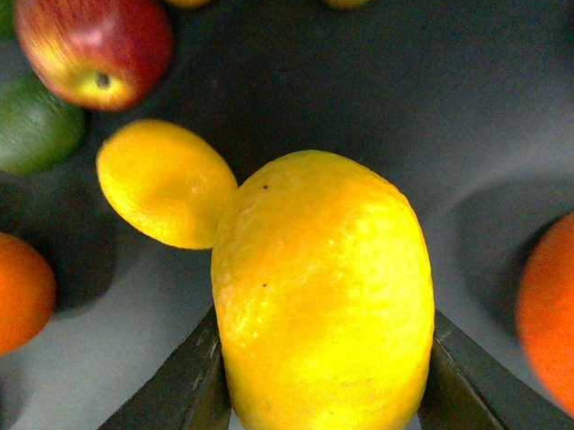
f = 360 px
In this photo, of the lime at column 33, row 124 and the lemon at column 323, row 297, the more distant one is the lime.
The camera sees point column 306, row 46 at a depth of 8 inches.
Measured from the camera, the tray at column 360, row 78 is 8 inches away.
Seen from the camera, of point column 534, row 49 and point column 232, row 304 the further one is point column 534, row 49.
The depth at point column 198, row 97 is 9 inches.
The distance from the camera to point column 441, row 372 comes out to 3 inches.
